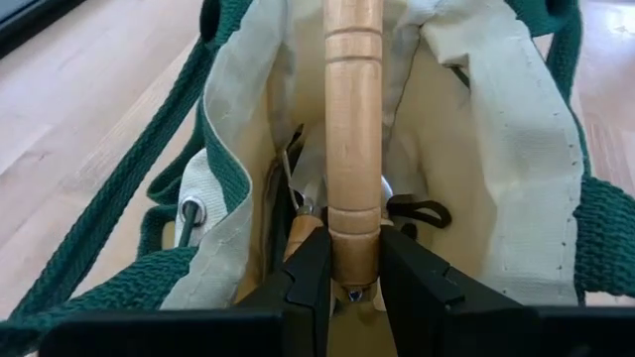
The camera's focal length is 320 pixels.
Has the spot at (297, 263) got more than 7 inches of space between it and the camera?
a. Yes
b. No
b. No
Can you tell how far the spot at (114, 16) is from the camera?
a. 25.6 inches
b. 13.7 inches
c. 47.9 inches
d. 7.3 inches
b. 13.7 inches
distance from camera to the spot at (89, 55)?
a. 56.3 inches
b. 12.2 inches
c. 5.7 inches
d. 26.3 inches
b. 12.2 inches
